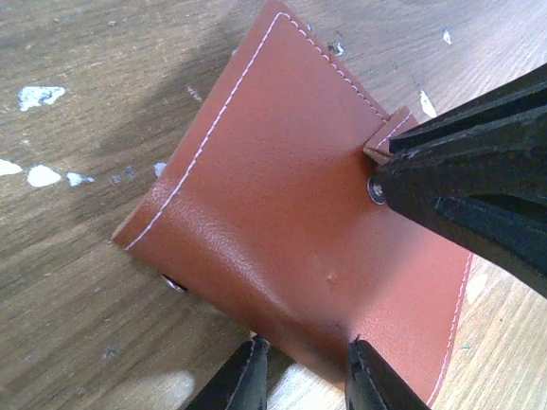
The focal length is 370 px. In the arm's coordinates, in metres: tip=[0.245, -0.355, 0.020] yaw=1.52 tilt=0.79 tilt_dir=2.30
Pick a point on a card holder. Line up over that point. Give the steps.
Card holder: at (274, 218)
Where the gripper would land: (304, 364)
Error right in the picture ≈ -0.012 m
Error up in the picture ≈ 0.036 m
Picture right, in the arm's axes = (cos(yaw), sin(yaw)) = (cos(1.52), sin(1.52)) = (0.051, 0.999)
Picture up, in the arm's axes = (-sin(yaw), cos(yaw)) = (-0.999, 0.051)
Move = error right · picture right + error up · picture up = -0.012 · (0.051, 0.999) + 0.036 · (-0.999, 0.051) = (-0.037, -0.010) m
Target = tip + move = (0.245, -0.355) + (-0.037, -0.010) = (0.208, -0.365) m
Distance to move = √((-0.037)² + (-0.010)²) = 0.038 m
Lined up to begin with (within 0.02 m)? 0.038 ≥ 0.02, so no
